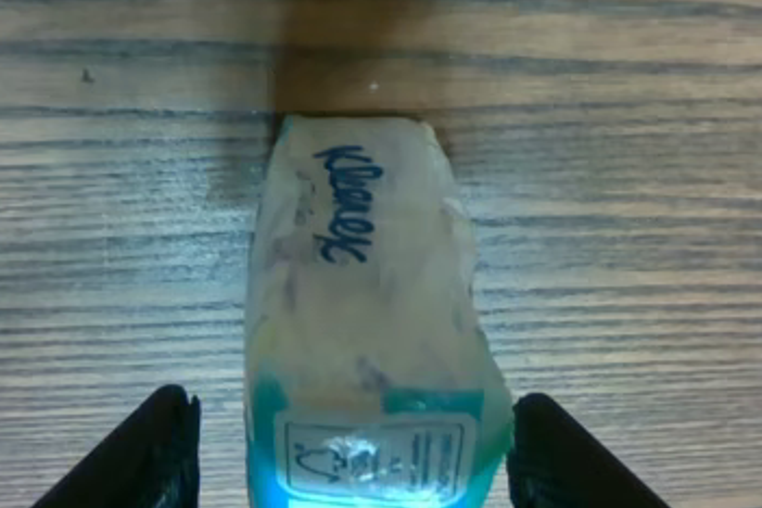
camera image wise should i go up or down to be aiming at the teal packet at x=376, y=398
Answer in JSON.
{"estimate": "up"}
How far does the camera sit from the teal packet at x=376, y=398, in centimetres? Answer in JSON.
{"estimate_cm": 7.2}
